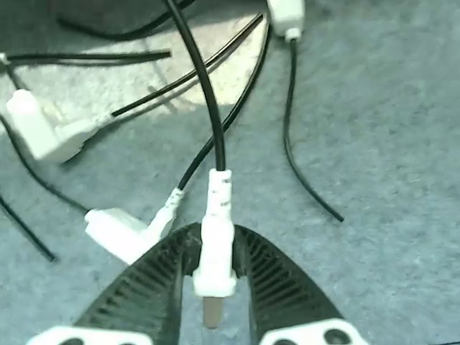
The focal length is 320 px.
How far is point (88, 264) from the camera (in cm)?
24.3
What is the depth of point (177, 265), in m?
0.103
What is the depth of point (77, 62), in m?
0.241
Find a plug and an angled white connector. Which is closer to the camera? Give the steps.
Plug: pixel (286, 12), depth ≈ 19.2 cm
Angled white connector: pixel (53, 136), depth ≈ 21.7 cm
Comparison: 19.2 < 21.7
Closer to the camera: plug
